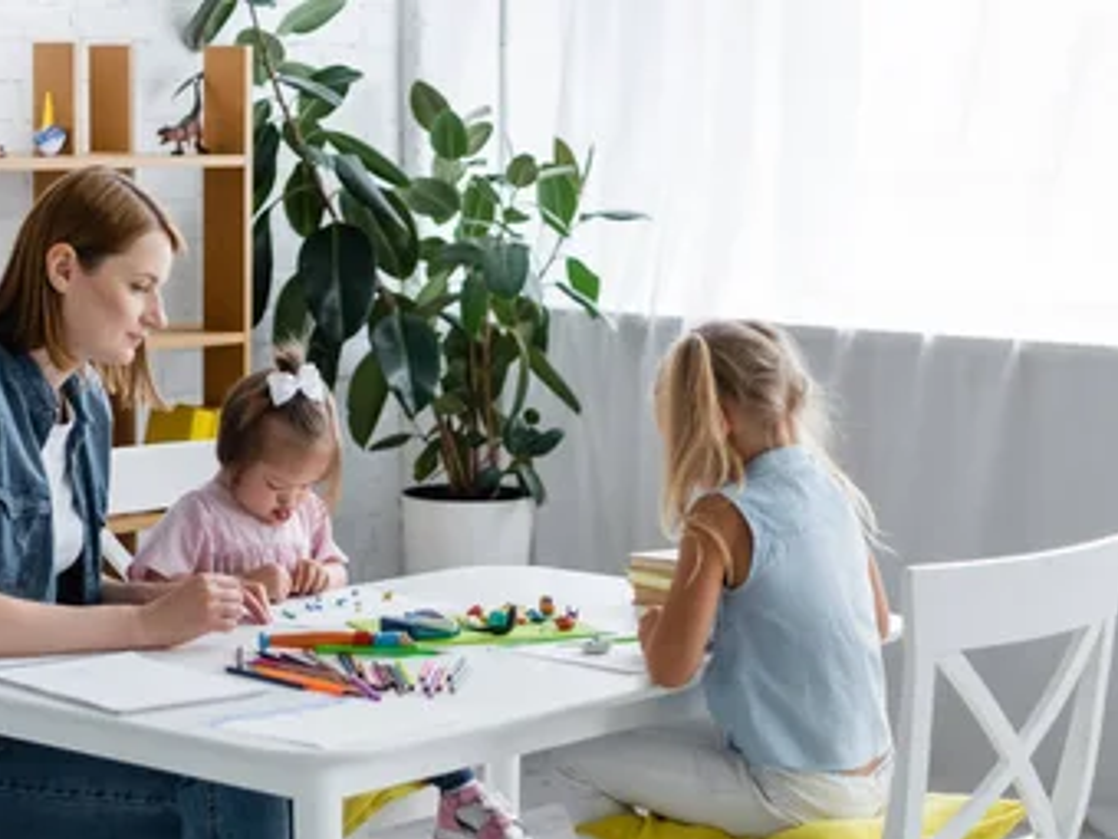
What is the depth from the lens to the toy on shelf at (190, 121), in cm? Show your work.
Edge pixels: (193, 74), (191, 153)
Physical size across the view ~ 14.3 cm
Size in pixels = sqrt((193 - 191)**2 + (153 - 74)**2) = 79 px
Focal length ~ 2720 px
Distance = focal length * physical size / size in pixels = 2720 * 14.3 / 79 = 492.4 cm
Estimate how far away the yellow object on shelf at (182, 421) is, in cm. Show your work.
Edge pixels: (145, 425), (218, 421)
Physical size across the view ~ 12.7 cm
Size in pixels = sqrt((218 - 145)**2 + (425 - 421)**2) = 73 px
Distance = focal length * physical size / size in pixels = 2720 * 12.7 / 73 = 473.2 cm
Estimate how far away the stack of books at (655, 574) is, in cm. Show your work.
Edge pixels: (652, 550), (652, 606)
Physical size across the view ~ 6.2 cm
Size in pixels = 606 - 550 = 56 px
Distance = focal length * physical size / size in pixels = 2720 * 6.2 / 56 = 301.1 cm
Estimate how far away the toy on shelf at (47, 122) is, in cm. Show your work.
Edge pixels: (52, 93), (37, 155)
Physical size across the view ~ 10.9 cm
Size in pixels = sqrt((52 - 37)**2 + (155 - 93)**2) = 64 px
Distance = focal length * physical size / size in pixels = 2720 * 10.9 / 64 = 463.2 cm
